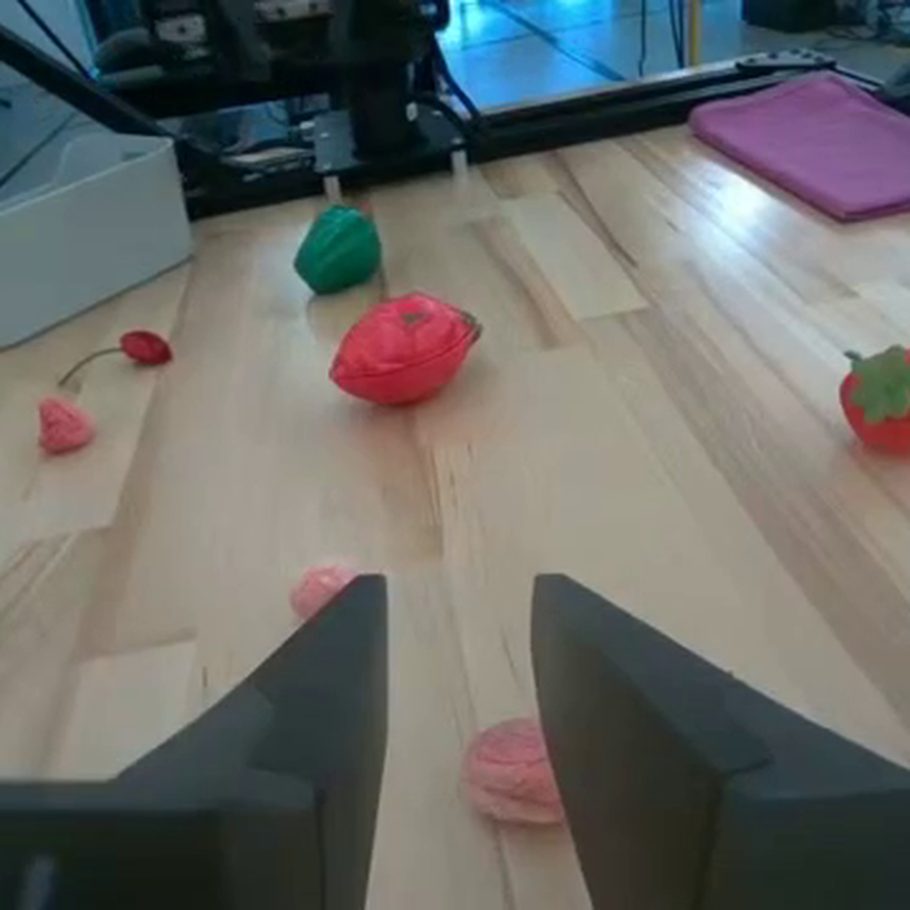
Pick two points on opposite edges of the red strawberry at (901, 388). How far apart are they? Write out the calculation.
Physical size ≈ 3.9 cm
Edge pixels: (901, 347), (901, 453)
Size in the image = 453 - 347 = 106 px
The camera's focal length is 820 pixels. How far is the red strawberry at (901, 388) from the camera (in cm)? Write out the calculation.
Distance = focal length * physical size / size in the image = 820 * 3.9 / 106 = 30.2 cm
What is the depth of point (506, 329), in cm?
44.5
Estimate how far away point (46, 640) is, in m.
0.306
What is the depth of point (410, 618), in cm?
28.5
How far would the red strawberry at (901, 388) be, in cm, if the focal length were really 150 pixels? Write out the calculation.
Distance = focal length * physical size / size in the image = 150 * 3.9 / 106 = 5.5 cm
